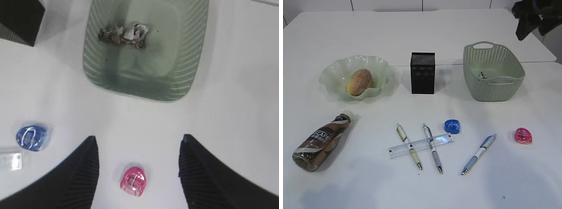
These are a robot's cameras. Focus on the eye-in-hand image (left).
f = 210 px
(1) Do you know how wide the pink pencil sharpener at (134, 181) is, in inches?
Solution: 1.6 inches
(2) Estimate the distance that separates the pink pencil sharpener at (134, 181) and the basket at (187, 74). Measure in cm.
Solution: 18.4 centimetres
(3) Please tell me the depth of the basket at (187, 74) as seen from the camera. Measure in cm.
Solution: 30.7 centimetres
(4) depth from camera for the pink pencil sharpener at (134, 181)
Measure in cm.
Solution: 33.6 centimetres
